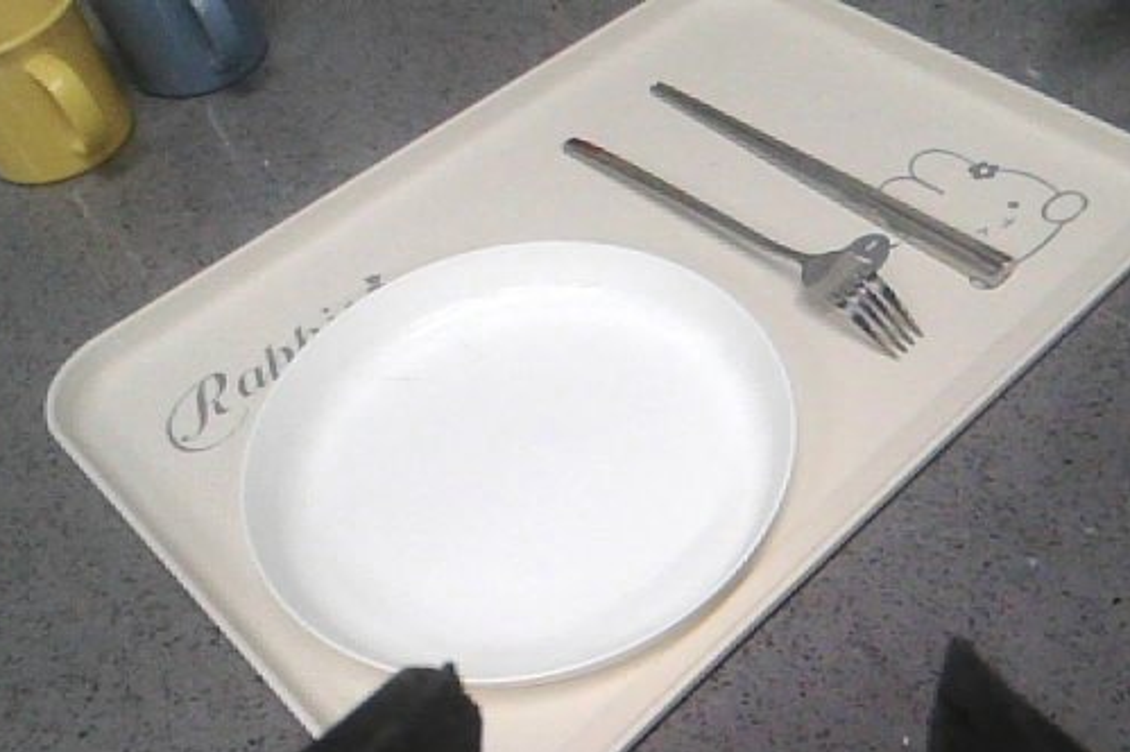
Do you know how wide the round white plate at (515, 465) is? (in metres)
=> Roughly 0.181 metres.
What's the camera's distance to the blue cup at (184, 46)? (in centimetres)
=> Roughly 50.8 centimetres from the viewpoint.
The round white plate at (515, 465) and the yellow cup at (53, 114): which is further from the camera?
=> The yellow cup is farther.
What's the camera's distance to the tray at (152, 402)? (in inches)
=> The depth is 16.3 inches.
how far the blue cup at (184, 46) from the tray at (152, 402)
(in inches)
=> approx 7.7 inches
